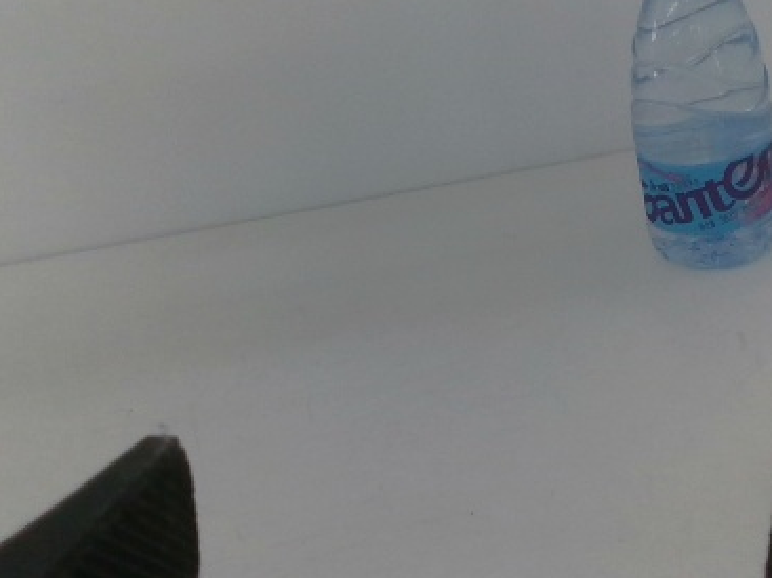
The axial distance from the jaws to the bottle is 13.1 inches.
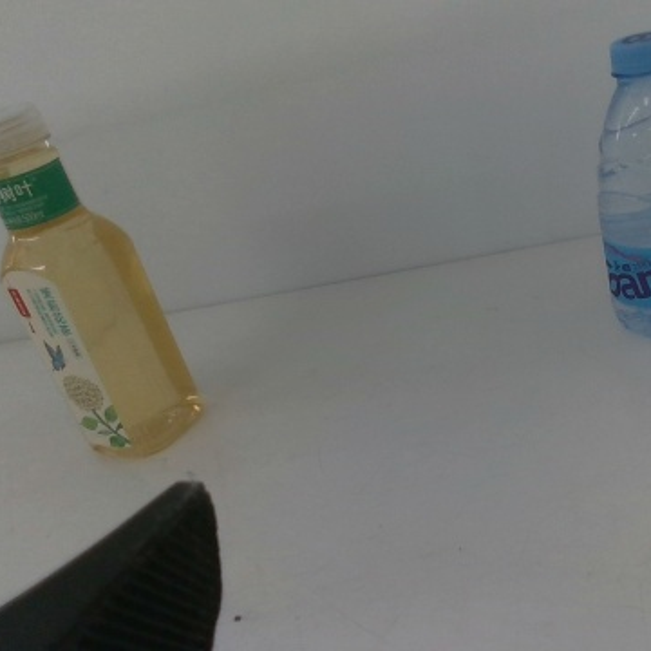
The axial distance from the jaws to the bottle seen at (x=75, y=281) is 12.4 inches.
